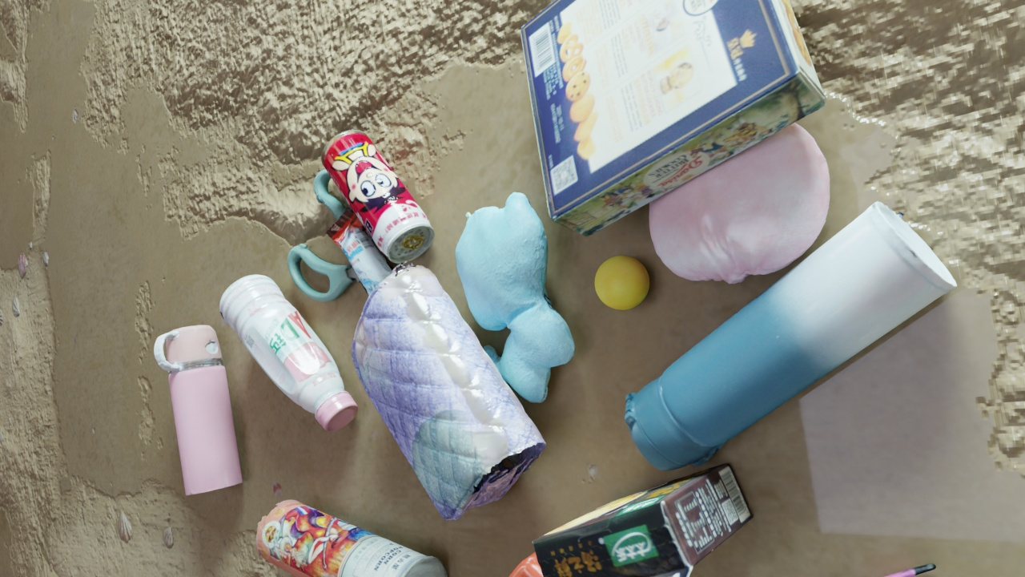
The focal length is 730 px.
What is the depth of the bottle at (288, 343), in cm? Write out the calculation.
Edge pixels: (234, 281), (347, 424)
Actual span: about 19.4 cm
Apparent span = sqrt((347 - 234)^2 + (424 - 281)^2) = 182 px
Depth = focal length * actual span / apparent span = 730 * 19.4 / 182 = 77.8 cm
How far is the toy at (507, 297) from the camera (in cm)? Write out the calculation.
Edge pixels: (485, 207), (543, 401)
Actual span: about 16.7 cm
Apparent span = sqrt((543 - 485)^2 + (401 - 207)^2) = 202 px
Depth = focal length * actual span / apparent span = 730 * 16.7 / 202 = 60.4 cm
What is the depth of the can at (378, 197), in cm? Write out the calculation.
Edge pixels: (335, 136), (419, 256)
Actual span: about 13.9 cm
Apparent span = sqrt((419 - 335)^2 + (256 - 136)^2) = 146 px
Depth = focal length * actual span / apparent span = 730 * 13.9 / 146 = 69.5 cm
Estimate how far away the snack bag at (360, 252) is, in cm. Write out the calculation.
Edge pixels: (338, 220), (380, 282)
Actual span: about 7.3 cm
Apparent span = sqrt((380 - 338)^2 + (282 - 220)^2) = 75 px
Depth = focal length * actual span / apparent span = 730 * 7.3 / 75 = 71.1 cm
